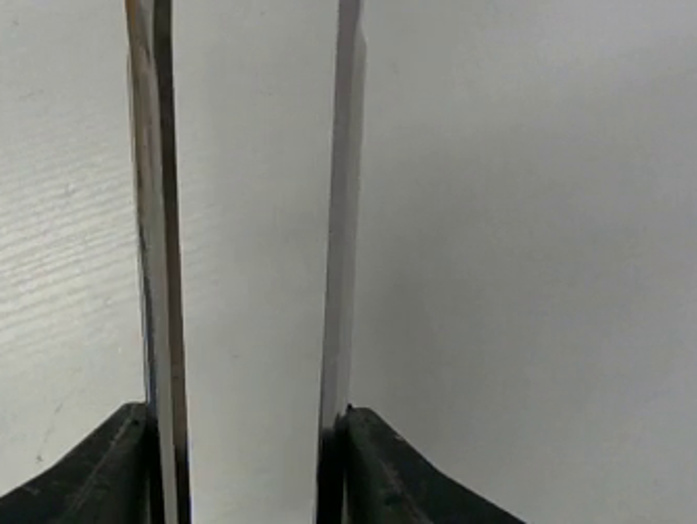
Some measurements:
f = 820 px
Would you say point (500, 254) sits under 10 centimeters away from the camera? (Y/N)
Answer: N.
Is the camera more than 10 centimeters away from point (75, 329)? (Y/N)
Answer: Y.
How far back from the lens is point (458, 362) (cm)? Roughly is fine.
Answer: About 28 centimeters.
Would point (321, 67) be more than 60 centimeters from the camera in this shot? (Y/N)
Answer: N.
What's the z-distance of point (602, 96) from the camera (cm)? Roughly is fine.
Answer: About 29 centimeters.
